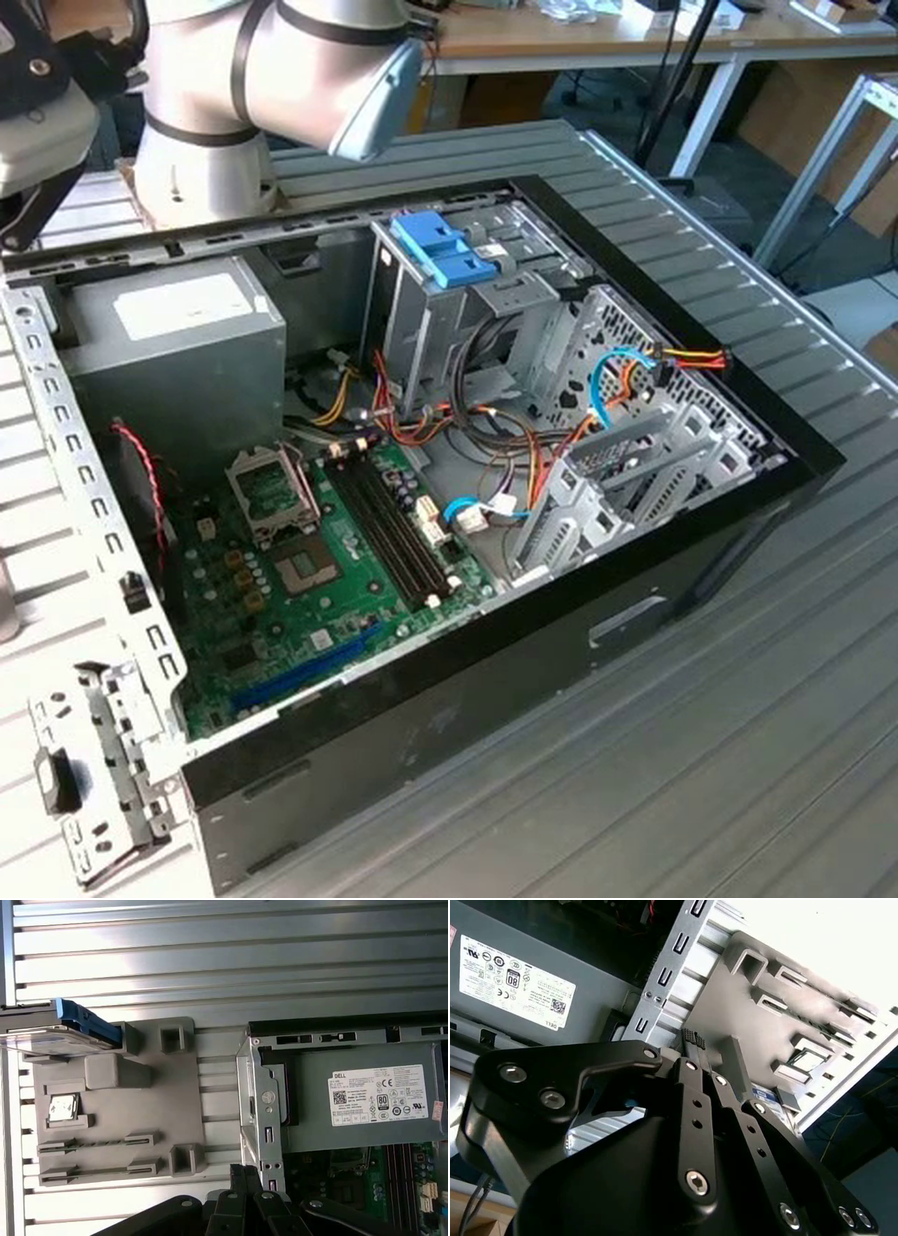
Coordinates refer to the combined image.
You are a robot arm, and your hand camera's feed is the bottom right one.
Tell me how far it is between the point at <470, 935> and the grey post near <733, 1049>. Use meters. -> Roughly 0.279 m.
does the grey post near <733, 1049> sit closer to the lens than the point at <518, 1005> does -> No.
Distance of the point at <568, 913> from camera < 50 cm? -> Yes.
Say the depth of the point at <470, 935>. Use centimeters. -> Roughly 17.8 cm.
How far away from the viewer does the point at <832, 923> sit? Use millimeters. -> Roughly 303 mm.
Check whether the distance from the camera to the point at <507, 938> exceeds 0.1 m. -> Yes.
